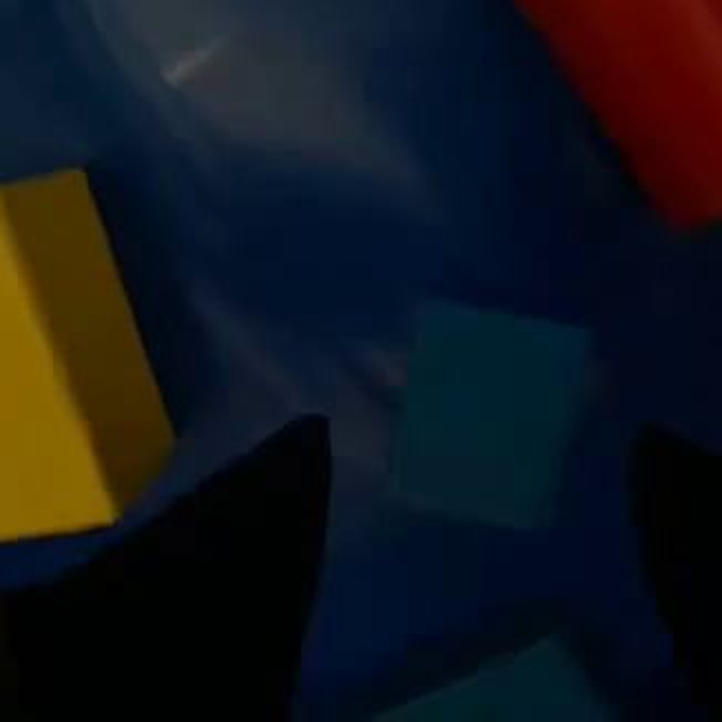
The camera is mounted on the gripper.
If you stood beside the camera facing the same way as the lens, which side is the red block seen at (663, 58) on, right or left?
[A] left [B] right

B

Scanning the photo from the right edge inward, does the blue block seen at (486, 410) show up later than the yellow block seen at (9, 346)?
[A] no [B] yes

A

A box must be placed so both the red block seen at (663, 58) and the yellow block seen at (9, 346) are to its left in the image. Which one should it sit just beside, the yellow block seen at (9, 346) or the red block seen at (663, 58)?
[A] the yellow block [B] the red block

B

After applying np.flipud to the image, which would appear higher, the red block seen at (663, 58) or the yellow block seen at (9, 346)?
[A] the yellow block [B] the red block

A

